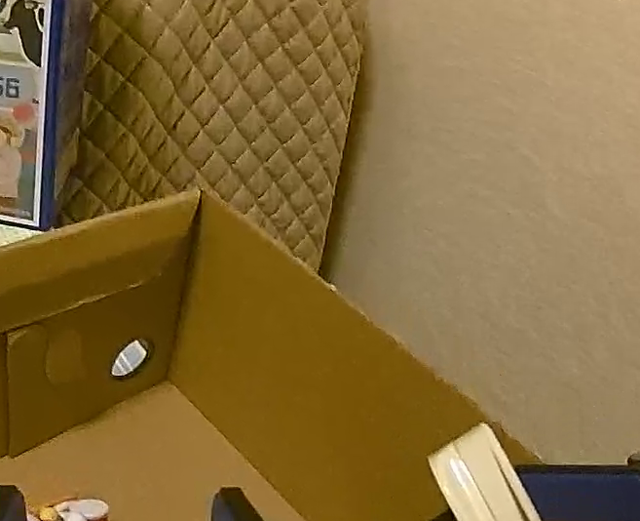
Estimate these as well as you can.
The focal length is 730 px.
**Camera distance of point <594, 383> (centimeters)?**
73.5 centimeters

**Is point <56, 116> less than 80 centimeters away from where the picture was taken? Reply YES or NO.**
YES

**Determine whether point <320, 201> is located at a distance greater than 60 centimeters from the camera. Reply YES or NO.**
YES

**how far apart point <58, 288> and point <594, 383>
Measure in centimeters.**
61.2 centimeters

